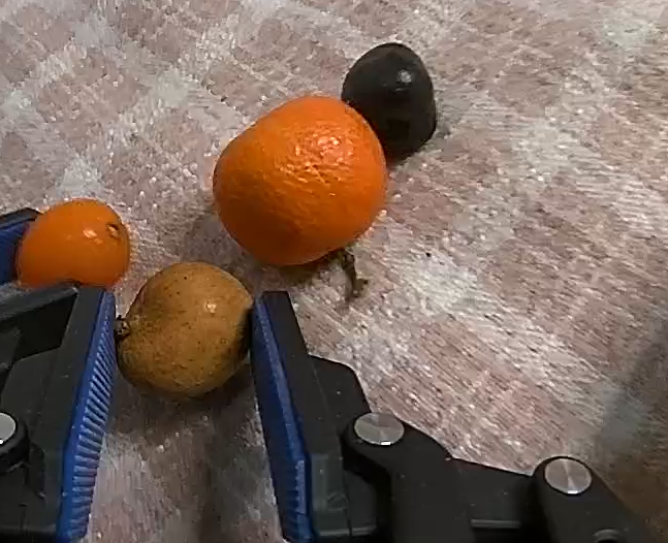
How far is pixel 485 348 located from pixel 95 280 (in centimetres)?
8.7

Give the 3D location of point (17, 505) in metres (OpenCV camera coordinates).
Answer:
(-0.037, 0.031, 0.068)

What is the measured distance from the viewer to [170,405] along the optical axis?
0.457 ft

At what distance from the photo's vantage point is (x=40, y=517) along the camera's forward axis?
68 millimetres

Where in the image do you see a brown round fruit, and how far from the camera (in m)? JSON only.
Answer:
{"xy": [185, 343], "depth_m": 0.121}

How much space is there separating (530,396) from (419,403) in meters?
0.02

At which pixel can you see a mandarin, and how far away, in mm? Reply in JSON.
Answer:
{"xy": [298, 180], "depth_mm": 122}

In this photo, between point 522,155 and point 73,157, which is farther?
point 73,157

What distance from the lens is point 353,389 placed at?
0.326ft

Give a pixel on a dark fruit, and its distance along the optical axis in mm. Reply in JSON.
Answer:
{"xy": [391, 97], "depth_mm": 138}

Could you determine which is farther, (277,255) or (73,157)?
(73,157)

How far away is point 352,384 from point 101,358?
4.1cm

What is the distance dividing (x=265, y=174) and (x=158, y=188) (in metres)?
0.05

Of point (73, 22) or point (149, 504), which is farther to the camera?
point (73, 22)

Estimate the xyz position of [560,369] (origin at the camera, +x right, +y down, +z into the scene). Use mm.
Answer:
(46, 21, 122)

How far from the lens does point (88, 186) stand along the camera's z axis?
16.8 centimetres

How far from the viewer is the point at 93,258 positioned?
137 millimetres

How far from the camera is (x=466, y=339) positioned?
12.9cm

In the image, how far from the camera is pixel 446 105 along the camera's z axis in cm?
15.0

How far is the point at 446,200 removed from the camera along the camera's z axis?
0.465 feet
